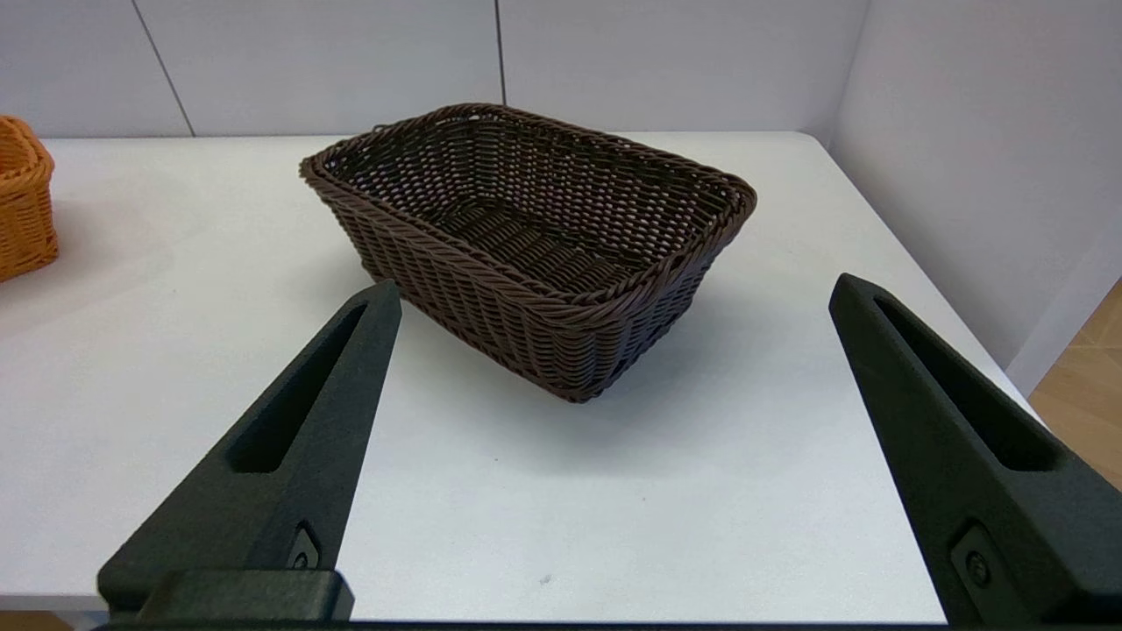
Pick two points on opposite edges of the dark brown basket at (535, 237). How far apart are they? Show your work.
Real span ≈ 19.5 cm
Opposite edges: (436, 323), (569, 123)
Apparent span = √((569 - 436)² + (323 - 123)²) = 240 px
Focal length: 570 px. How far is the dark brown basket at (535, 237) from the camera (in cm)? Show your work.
Distance from the camera = focal length × real span / apparent span = 570 × 19.5 / 240 = 46.3 cm
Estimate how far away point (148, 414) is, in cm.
36.4
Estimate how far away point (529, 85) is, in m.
0.674
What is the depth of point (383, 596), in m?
0.269
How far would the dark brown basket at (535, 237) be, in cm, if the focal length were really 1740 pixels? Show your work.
Distance from the camera = focal length × real span / apparent span = 1740 × 19.5 / 240 = 141.4 cm
